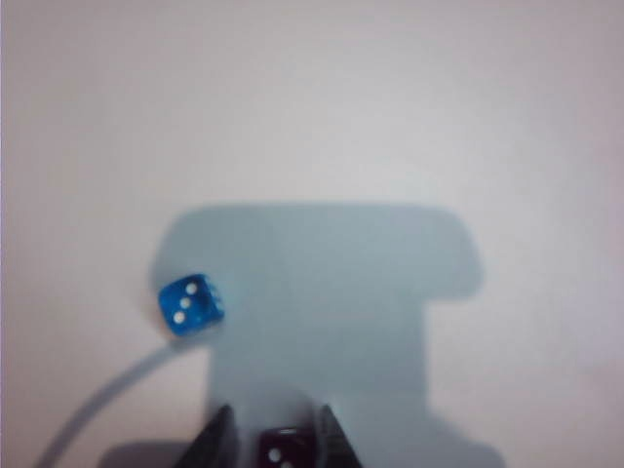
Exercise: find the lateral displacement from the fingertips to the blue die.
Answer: Left by 21 mm.
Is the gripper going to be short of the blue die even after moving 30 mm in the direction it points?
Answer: No.
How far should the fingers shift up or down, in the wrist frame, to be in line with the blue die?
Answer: Up by 14 mm.
